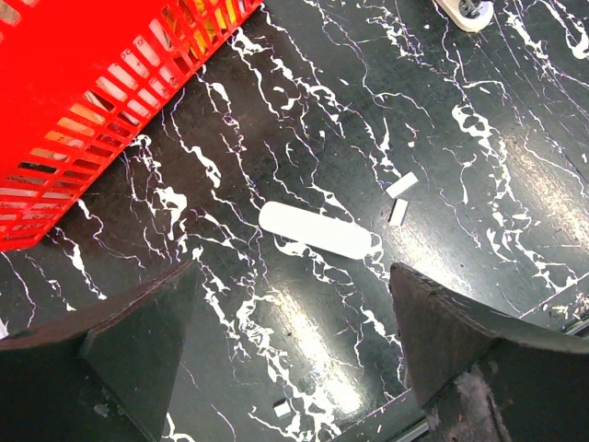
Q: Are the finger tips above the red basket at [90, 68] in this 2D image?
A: no
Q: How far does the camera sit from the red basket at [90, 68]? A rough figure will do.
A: about 27 centimeters
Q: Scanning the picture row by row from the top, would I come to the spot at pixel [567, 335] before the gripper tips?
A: no
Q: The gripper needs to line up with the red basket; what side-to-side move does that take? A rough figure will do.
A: 15 centimeters to the left
